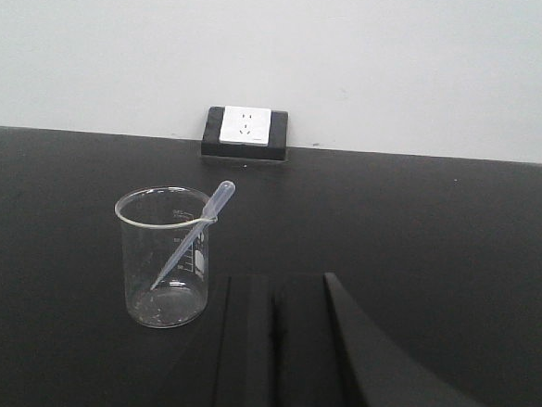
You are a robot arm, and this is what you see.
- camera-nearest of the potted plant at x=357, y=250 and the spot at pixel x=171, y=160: potted plant not found
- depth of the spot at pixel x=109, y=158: 75.2 cm
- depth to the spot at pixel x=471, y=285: 46.7 cm
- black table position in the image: x=443, y=239
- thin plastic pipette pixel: x=219, y=199
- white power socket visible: yes
